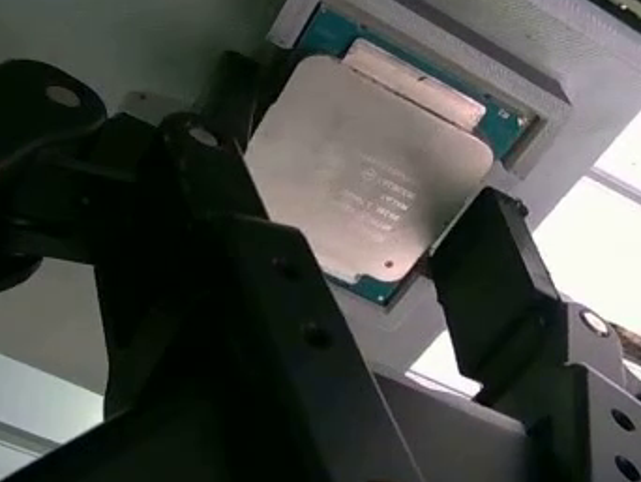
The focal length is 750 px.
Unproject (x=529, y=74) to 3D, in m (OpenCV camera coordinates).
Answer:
(0.040, -0.032, 0.140)

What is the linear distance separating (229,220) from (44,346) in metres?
0.123

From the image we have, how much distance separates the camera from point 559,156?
156 millimetres

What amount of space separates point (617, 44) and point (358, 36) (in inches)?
1.71

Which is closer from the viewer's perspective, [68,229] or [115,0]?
[68,229]

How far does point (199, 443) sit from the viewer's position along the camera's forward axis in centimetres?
7.2

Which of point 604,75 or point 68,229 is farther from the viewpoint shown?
point 604,75

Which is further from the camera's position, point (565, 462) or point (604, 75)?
point (604, 75)

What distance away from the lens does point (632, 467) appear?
0.289 feet

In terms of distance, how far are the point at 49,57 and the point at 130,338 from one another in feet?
0.245

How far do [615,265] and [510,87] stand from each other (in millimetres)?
67

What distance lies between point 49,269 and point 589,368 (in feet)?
0.415

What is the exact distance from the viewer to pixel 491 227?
0.468 feet

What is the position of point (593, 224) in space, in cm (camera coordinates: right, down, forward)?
(6.4, -0.4, 17.5)

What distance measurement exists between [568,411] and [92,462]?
0.059 metres

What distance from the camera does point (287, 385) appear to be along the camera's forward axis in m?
0.072

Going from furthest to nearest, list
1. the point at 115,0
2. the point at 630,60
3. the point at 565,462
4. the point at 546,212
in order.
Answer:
the point at 546,212 → the point at 115,0 → the point at 630,60 → the point at 565,462

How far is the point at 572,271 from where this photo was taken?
0.183 m

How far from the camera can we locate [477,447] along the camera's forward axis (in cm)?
8.9

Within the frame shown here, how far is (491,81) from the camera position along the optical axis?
0.448 ft

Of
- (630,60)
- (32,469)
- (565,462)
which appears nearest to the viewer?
(32,469)

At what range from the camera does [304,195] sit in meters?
0.148

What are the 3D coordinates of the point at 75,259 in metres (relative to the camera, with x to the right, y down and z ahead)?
(-0.035, 0.003, 0.105)
